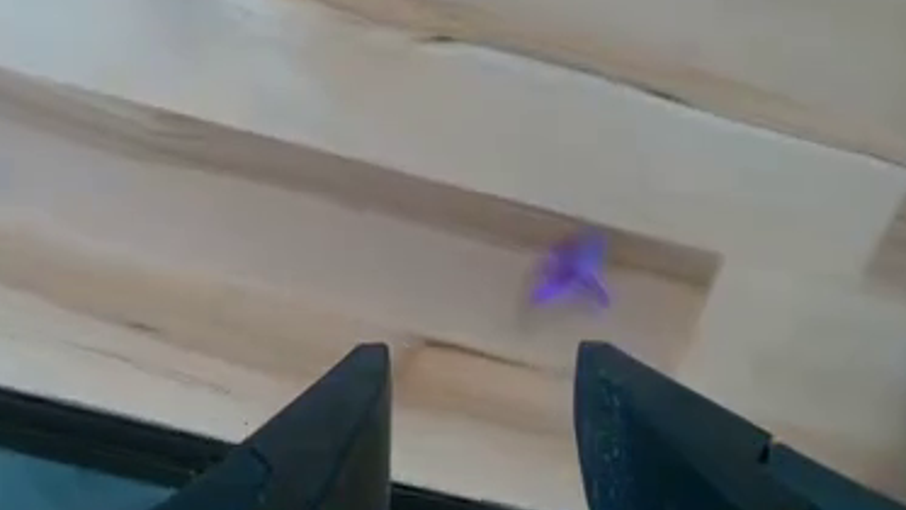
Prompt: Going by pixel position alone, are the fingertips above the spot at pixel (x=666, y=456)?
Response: Yes.

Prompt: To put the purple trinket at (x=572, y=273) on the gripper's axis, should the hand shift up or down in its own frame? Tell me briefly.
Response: It's down.

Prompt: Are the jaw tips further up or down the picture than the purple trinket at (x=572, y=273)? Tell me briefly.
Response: In the picture, the jaw tips appear further down.

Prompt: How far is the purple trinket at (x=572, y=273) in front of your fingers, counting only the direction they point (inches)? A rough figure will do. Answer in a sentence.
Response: Along the tool axis, the purple trinket at (x=572, y=273) sits beyond the tool tip by 4 in.

